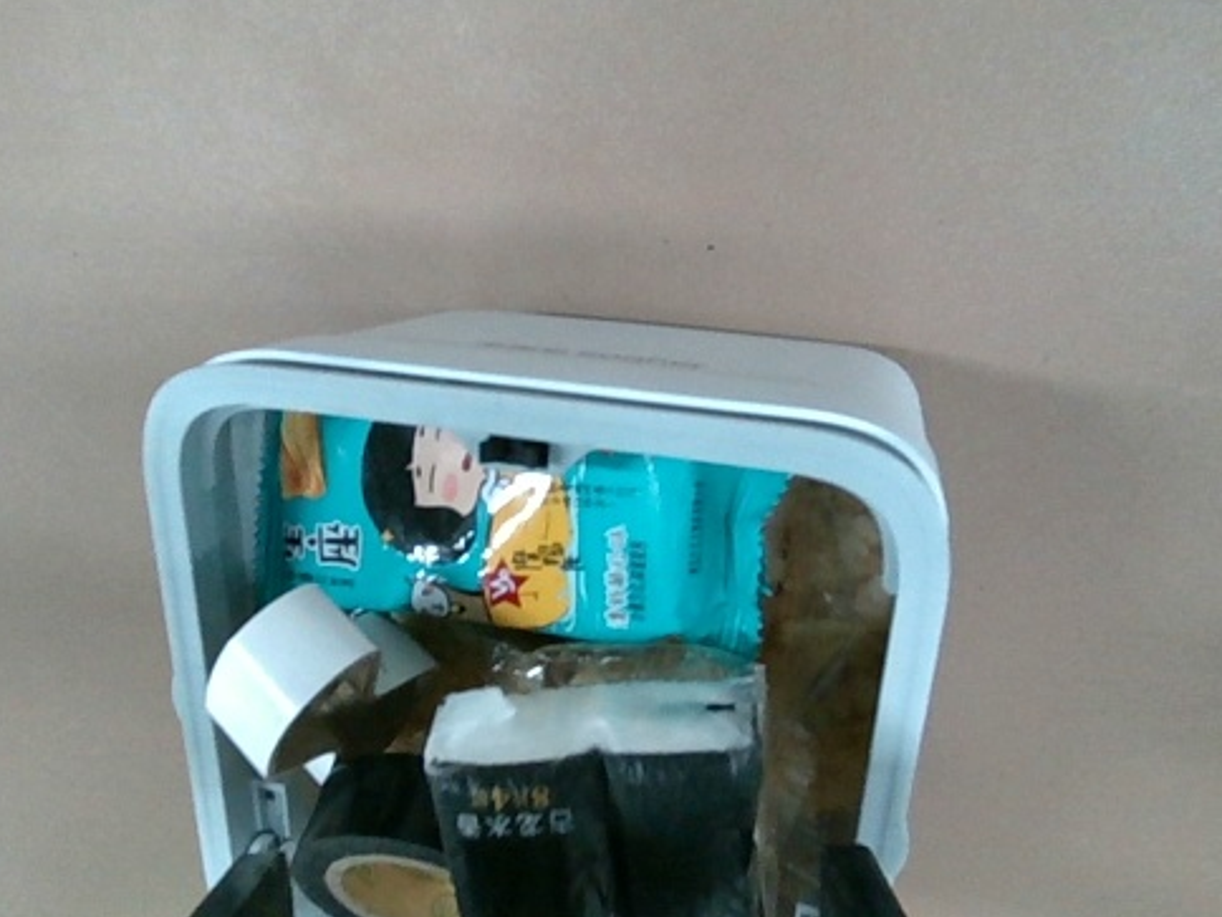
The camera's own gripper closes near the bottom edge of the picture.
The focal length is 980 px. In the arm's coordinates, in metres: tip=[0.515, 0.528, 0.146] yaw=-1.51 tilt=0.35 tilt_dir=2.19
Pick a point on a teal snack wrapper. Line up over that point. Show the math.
Teal snack wrapper: at (528, 539)
Where the gripper would land: (557, 872)
Error right in the picture ≈ -0.019 m
Error up in the picture ≈ 0.044 m
Picture right, in the arm's axes = (cos(yaw), sin(yaw)) = (cos(-1.51), sin(-1.51)) = (0.061, -0.998)
Picture up, in the arm's axes = (-sin(yaw), cos(yaw)) = (0.998, 0.061)
Move = error right × picture right + error up × picture up = -0.019 × (0.061, -0.998) + 0.044 × (0.998, 0.061) = (0.043, 0.022) m
Goal = tip + move = (0.515, 0.528) + (0.043, 0.022) = (0.558, 0.550) m
Length of the move = √(0.043² + 0.022²) = 0.048 m
Lined up before moving (within 0.02 m)? 0.048 ≥ 0.02, so no
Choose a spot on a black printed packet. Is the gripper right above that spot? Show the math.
Black printed packet: at (604, 893)
Where the gripper would land: (557, 872)
Error right in the picture ≈ 0.010 m
Error up in the picture ≈ 0.002 m
Picture right, in the arm's axes = (cos(yaw), sin(yaw)) = (cos(-1.51), sin(-1.51)) = (0.061, -0.998)
Picture up, in the arm's axes = (-sin(yaw), cos(yaw)) = (0.998, 0.061)
Move = error right × picture right + error up × picture up = 0.010 × (0.061, -0.998) + 0.002 × (0.998, 0.061) = (0.003, -0.010) m
Goal = tip + move = (0.515, 0.528) + (0.003, -0.010) = (0.518, 0.518) m
Length of the move = √(0.003² + (-0.010)²) = 0.010 m
Lined up (within 0.02 m)? 0.010 < 0.02, so yes
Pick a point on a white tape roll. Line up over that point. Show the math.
White tape roll: at (291, 680)
Where the gripper would land: (557, 872)
Error right in the picture ≈ -0.056 m
Error up in the picture ≈ 0.023 m
Picture right, in the arm's axes = (cos(yaw), sin(yaw)) = (cos(-1.51), sin(-1.51)) = (0.061, -0.998)
Picture up, in the arm's axes = (-sin(yaw), cos(yaw)) = (0.998, 0.061)
Move = error right × picture right + error up × picture up = -0.056 × (0.061, -0.998) + 0.023 × (0.998, 0.061) = (0.020, 0.057) m
Goal = tip + move = (0.515, 0.528) + (0.020, 0.057) = (0.535, 0.585) m
Length of the move = √(0.020² + 0.057²) = 0.060 m
Lined up before moving (within 0.02 m)? 0.060 ≥ 0.02, so no
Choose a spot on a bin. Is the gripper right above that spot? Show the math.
Bin: at (564, 375)
Where the gripper would land: (557, 872)
Error right in the picture ≈ -0.009 m
Error up in the picture ≈ 0.078 m
Picture right, in the arm's axes = (cos(yaw), sin(yaw)) = (cos(-1.51), sin(-1.51)) = (0.061, -0.998)
Picture up, in the arm's axes = (-sin(yaw), cos(yaw)) = (0.998, 0.061)
Move = error right × picture right + error up × picture up = -0.009 × (0.061, -0.998) + 0.078 × (0.998, 0.061) = (0.077, 0.014) m
Goal = tip + move = (0.515, 0.528) + (0.077, 0.014) = (0.592, 0.542) m
Length of the move = √(0.077² + 0.014²) = 0.078 m
Lined up (within 0.02 m)? 0.078 ≥ 0.02, so no
